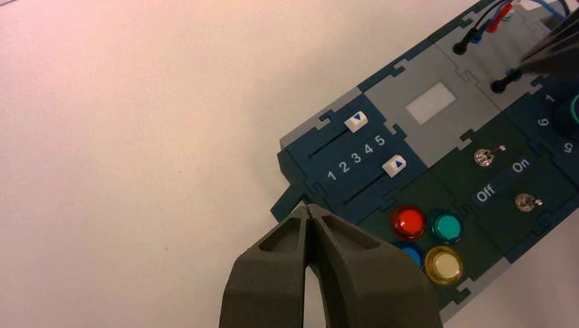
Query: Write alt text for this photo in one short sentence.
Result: A dark robot gripper above a pale surface, beside a panel of sliders, switches and coloured buttons.
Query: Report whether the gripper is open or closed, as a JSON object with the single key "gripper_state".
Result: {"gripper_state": "closed"}
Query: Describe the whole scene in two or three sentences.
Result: A panel made of interlocking dark blue, dark green and grey tiles lies at an angle on a plain pale surface. It holds two white sliders beside the numbers 1 to 5, two metal toggle switches labelled Off and On, and red, green, blue and yellow round buttons, with plugs and wires at the upper right. The dark fingers of a gripper reach in from the bottom edge.
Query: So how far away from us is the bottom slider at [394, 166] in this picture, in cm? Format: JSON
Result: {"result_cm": 26.8}
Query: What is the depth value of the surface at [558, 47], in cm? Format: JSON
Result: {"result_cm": 19.2}
